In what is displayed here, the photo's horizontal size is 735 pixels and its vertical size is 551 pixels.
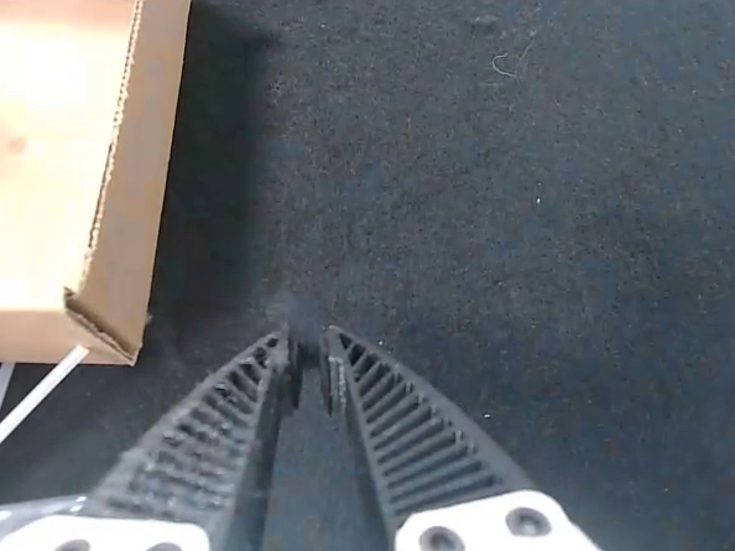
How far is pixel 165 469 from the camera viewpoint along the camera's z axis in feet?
0.291

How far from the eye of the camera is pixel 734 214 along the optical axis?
209 mm

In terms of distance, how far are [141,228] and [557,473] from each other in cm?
14.5

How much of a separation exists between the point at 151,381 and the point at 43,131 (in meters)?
0.101

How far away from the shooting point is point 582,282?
19.4 cm

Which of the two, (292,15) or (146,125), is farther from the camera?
(292,15)

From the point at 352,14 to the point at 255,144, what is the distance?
0.074 m

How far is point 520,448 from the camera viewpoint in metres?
0.172

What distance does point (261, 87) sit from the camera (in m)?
0.215

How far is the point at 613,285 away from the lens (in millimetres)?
195

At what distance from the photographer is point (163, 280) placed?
7.22 inches

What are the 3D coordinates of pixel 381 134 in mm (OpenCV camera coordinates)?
(5, -53, 211)

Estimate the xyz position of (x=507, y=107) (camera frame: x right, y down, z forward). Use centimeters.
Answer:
(5.5, -6.6, 22.0)

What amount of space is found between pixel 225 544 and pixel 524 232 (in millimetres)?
152

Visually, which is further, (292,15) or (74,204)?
(292,15)

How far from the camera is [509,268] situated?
0.194 meters

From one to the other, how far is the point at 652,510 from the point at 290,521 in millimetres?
106

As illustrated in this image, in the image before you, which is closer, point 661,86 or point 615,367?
point 615,367

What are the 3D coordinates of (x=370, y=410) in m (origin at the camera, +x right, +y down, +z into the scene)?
(0.001, 0.026, 0.107)

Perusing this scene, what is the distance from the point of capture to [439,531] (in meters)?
0.079

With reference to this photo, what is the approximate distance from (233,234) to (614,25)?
184mm
